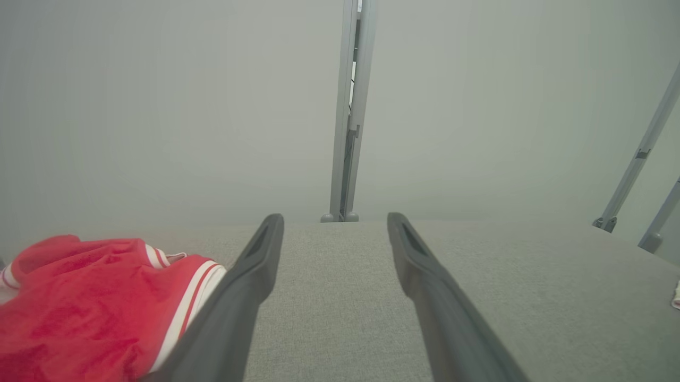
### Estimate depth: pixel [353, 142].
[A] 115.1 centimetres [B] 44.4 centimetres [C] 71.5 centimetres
[C]

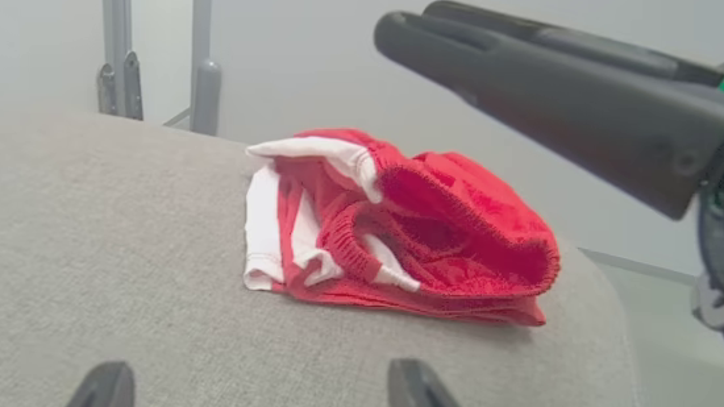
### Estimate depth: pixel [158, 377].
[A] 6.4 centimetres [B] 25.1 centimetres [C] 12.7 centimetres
[B]

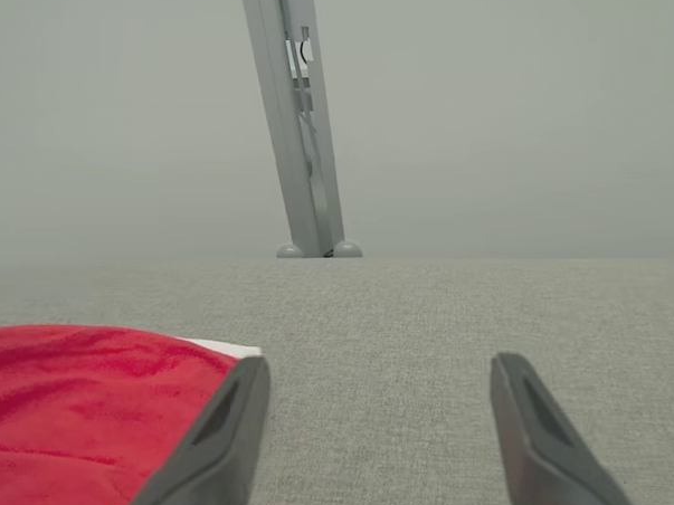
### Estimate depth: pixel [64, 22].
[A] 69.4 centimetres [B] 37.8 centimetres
[A]

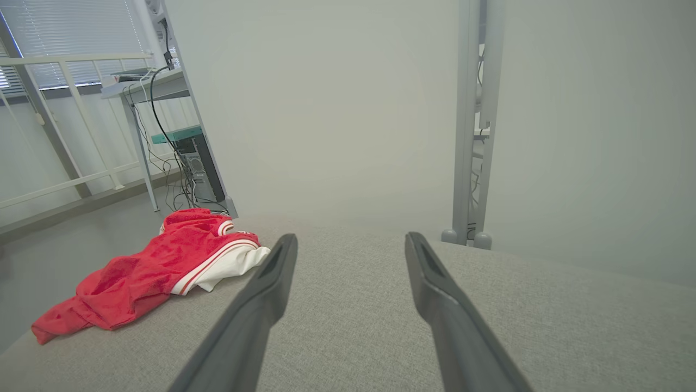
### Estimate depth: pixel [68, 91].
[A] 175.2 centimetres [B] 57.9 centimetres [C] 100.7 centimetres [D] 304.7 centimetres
[A]

